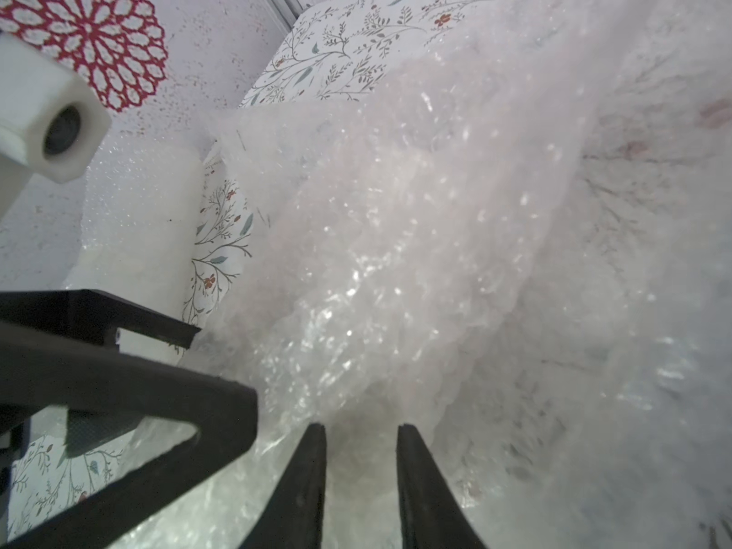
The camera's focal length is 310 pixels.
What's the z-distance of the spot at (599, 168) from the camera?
About 161 millimetres from the camera.
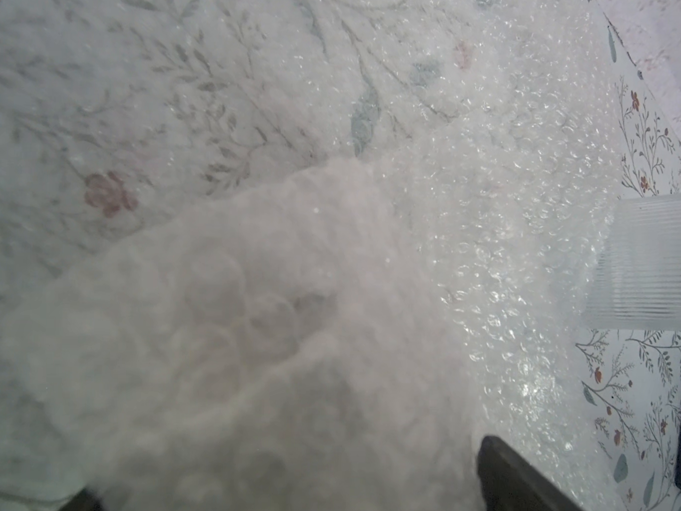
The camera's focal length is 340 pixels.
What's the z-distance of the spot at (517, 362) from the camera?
About 191 millimetres from the camera.
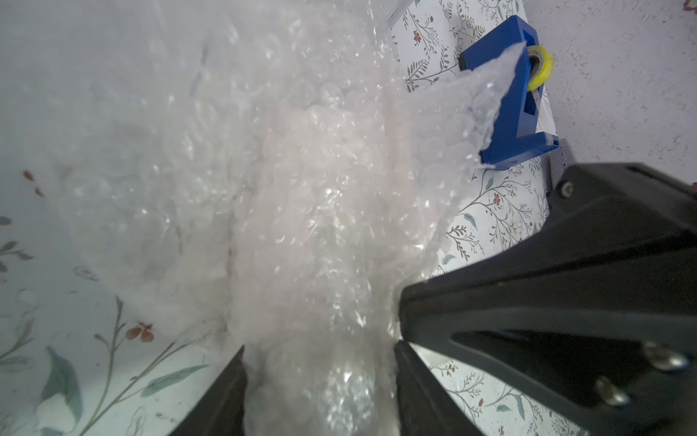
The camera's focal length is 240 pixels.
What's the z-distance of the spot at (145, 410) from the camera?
About 115 millimetres from the camera.
